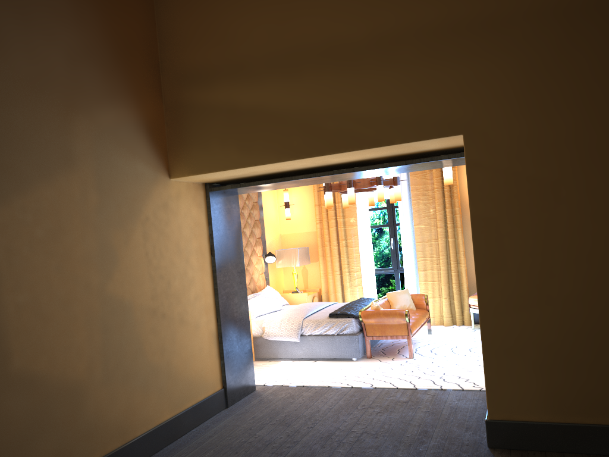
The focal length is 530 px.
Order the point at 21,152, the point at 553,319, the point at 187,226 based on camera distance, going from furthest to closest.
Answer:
1. the point at 187,226
2. the point at 553,319
3. the point at 21,152

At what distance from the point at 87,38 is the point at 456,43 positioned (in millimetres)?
2655

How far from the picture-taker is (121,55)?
4.17 meters

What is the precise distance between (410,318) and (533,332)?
11.3 feet

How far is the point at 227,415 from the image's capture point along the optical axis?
4.91 metres

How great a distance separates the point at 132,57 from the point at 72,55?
2.17 feet

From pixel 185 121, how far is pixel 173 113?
0.46 feet

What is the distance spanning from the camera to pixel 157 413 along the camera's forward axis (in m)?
4.23

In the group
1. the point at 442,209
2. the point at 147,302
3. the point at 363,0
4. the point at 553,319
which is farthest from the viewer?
the point at 442,209

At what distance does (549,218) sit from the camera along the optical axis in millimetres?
3509

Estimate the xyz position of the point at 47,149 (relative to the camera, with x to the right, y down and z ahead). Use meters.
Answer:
(-1.67, -0.59, 3.43)

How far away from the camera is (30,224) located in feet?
10.7

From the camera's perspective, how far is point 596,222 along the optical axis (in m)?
3.41

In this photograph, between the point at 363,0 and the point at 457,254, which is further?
the point at 457,254

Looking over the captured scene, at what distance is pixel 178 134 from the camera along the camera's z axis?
15.0ft

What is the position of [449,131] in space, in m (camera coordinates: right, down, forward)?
(1.03, -0.76, 3.73)

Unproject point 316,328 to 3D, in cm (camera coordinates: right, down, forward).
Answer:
(15, 112, 669)

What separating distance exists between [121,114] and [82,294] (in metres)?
1.45

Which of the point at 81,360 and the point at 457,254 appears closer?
the point at 81,360

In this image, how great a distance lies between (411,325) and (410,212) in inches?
98.7

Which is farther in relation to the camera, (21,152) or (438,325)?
(438,325)

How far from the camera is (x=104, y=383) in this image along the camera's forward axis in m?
3.72

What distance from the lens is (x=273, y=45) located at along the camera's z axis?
13.8 feet
